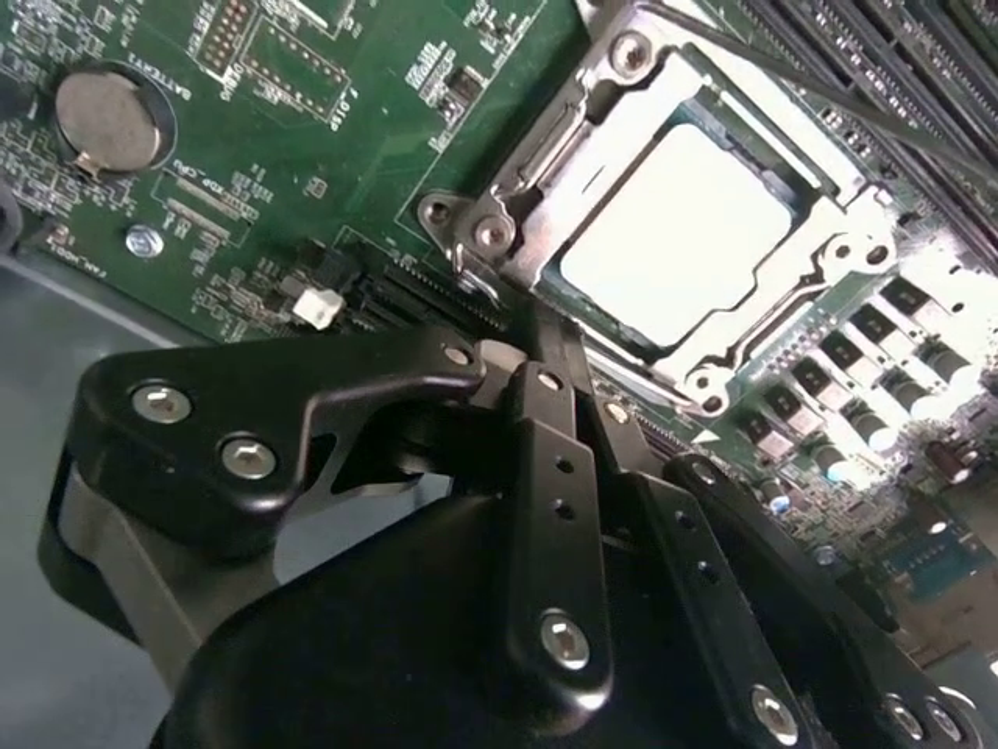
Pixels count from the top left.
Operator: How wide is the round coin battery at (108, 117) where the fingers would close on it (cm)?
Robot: 2.4 centimetres
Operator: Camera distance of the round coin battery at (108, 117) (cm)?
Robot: 12.6 centimetres
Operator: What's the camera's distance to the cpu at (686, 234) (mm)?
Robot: 143 millimetres
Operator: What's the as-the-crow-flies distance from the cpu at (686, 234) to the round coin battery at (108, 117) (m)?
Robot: 0.127 metres
